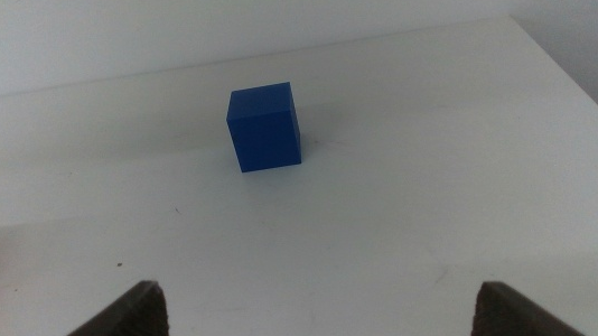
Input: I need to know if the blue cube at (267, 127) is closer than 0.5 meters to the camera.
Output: Yep.
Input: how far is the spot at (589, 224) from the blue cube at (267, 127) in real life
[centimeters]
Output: Around 23.0 centimeters, point to point.
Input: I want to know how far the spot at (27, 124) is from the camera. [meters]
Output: I'd estimate 0.579 meters.
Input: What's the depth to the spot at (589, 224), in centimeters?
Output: Depth: 30.9 centimeters.
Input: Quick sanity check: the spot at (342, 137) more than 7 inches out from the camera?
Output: Yep.
